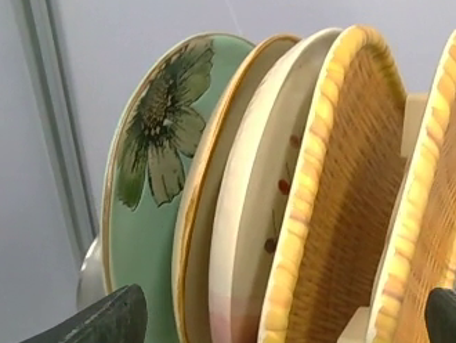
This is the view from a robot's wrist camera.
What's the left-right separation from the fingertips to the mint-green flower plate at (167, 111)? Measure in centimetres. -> Left by 6.5 centimetres
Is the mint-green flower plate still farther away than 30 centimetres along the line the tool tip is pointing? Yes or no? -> No
